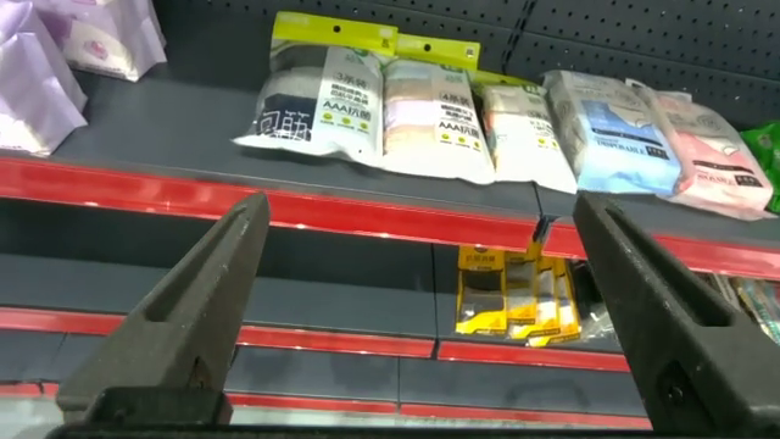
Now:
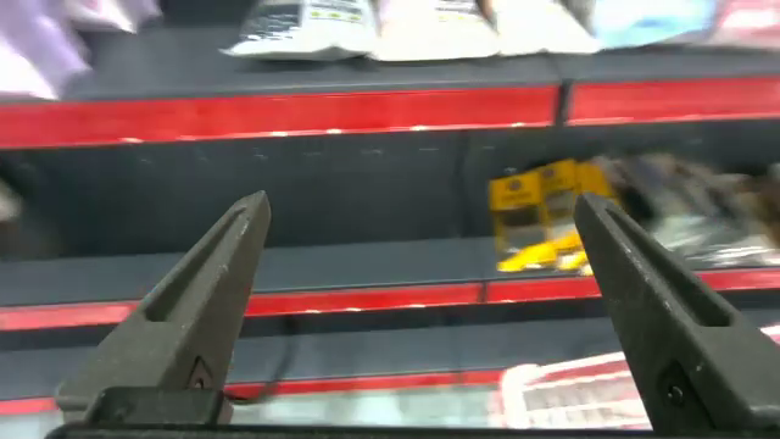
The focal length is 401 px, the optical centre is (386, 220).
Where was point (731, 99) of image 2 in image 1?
[680, 253]
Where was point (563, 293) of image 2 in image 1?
[508, 358]
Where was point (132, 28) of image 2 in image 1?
[136, 77]
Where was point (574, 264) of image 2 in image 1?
[522, 334]
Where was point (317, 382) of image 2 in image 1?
[262, 398]
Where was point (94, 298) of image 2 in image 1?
[44, 305]
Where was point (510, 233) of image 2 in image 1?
[469, 296]
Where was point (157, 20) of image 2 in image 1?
[162, 68]
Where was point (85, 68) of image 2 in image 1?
[81, 125]
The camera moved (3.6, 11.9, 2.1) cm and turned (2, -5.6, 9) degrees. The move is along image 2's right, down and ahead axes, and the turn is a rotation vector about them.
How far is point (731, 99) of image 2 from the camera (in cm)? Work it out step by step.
Match in image 1: (680, 253)
Lens distortion: small
Corrected for the turn = (680, 253) rotated by (-2, 5.6, -9) degrees = (748, 217)
Disparity in y = 217 - 99 = 118 px
Pixels from centre = 217 - 220 = -3 px
Depth = (focal length * move down - pixels from centre * move ahead) / disparity = (401 * 11.9 - (-3) * 2.1) / 118 = (4771.9 - (-6.3)) / 118 = 4778.2 / 118 = 40.5 cm
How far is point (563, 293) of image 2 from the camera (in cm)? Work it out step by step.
Match in image 1: (508, 358)
Lens distortion: small
Corrected for the turn = (508, 358) rotated by (-2, 5.6, -9) degrees = (577, 354)
Disparity in y = 354 - 293 = 61 px
Pixels from centre = 354 - 220 = 134 px
Depth = (focal length * move down - pixels from centre * move ahead) / disparity = (401 * 11.9 - 134 * 2.1) / 61 = (4771.9 - 281.4) / 61 = 4490.5 / 61 = 73.6 cm
